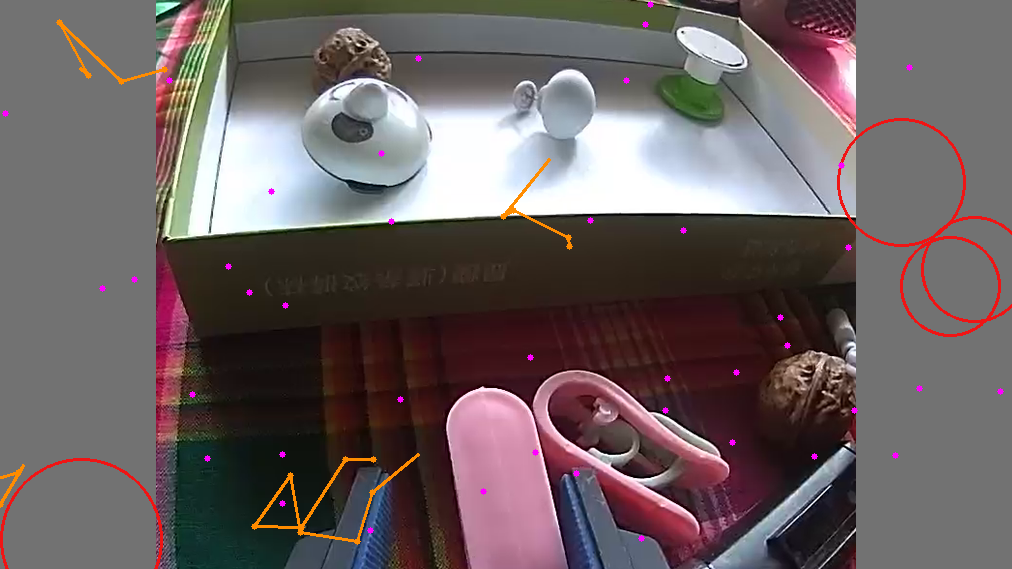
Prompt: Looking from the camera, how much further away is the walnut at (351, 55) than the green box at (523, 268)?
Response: 46 millimeters behind.

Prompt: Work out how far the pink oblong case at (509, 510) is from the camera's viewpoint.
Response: I'd say 104 millimeters.

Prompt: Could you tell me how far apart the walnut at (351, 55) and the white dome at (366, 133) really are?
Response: Roughly 41 millimeters.

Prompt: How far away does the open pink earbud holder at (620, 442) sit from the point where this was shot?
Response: Somewhere near 130 millimeters.

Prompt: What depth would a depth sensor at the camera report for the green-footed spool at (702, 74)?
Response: I'd estimate 242 millimeters.

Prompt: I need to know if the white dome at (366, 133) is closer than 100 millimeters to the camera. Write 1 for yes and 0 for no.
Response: 0

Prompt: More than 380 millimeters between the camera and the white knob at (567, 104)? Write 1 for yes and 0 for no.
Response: 0

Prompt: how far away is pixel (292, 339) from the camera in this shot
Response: It's about 146 millimeters away.

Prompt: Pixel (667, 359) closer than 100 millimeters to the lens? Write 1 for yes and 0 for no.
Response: 0

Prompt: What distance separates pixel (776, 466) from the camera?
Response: It's 146 millimeters away.

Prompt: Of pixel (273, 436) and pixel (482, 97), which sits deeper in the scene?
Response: Pixel (482, 97).

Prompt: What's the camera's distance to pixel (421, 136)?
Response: Roughly 190 millimeters.

